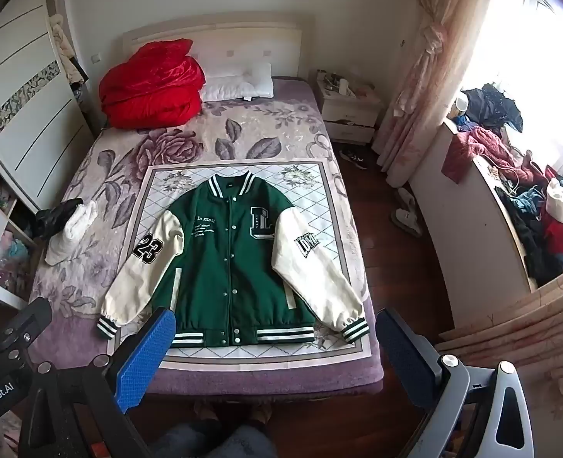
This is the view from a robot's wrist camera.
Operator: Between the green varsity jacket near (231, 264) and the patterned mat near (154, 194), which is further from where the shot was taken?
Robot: patterned mat
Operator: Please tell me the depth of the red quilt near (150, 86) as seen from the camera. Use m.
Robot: 1.07
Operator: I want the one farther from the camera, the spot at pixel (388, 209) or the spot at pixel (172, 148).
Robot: spot at pixel (388, 209)
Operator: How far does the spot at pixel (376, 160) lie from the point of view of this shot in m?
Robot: 2.00
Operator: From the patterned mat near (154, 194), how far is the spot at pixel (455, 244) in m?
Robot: 1.77
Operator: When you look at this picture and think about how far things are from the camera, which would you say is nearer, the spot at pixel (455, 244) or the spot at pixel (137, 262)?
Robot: spot at pixel (137, 262)
